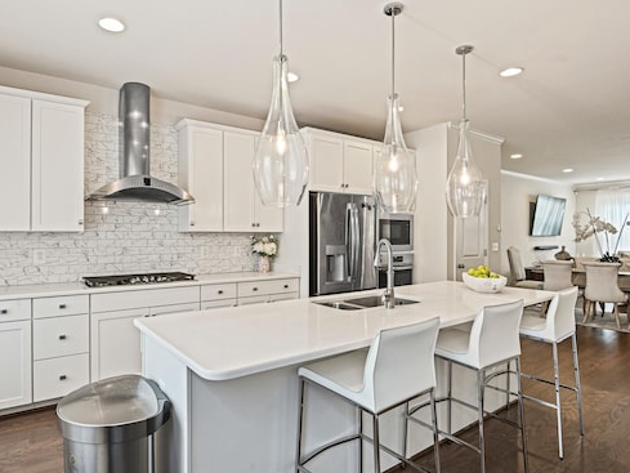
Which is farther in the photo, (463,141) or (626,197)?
(626,197)

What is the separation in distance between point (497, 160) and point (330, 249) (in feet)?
9.07

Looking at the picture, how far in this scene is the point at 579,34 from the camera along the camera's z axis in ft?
8.78

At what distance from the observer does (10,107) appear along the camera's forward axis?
2836 mm

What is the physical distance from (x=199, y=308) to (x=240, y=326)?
1.67 m

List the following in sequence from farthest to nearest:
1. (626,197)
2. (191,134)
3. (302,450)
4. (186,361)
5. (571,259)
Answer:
(626,197)
(571,259)
(191,134)
(302,450)
(186,361)

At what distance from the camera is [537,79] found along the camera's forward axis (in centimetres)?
343

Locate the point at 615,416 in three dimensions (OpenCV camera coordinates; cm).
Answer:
(211, 128, 301)

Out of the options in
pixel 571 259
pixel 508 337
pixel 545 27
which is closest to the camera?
pixel 508 337

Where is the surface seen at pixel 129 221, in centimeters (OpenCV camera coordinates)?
(-169, -14, 362)

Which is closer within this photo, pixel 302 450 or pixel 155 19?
pixel 302 450

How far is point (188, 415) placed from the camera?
1.46 metres

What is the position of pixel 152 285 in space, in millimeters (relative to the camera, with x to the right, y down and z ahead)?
(-1291, 389, 3169)

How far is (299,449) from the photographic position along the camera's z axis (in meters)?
1.76

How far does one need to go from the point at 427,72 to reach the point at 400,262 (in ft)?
7.08

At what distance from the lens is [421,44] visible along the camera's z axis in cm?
278

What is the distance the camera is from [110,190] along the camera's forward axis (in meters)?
3.09

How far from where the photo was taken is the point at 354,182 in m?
4.47

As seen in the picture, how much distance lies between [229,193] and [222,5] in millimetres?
1910

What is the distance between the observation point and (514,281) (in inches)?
289

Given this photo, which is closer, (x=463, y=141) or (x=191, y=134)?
(x=463, y=141)

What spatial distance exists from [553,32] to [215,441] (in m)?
2.98

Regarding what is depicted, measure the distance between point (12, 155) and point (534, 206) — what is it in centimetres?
932
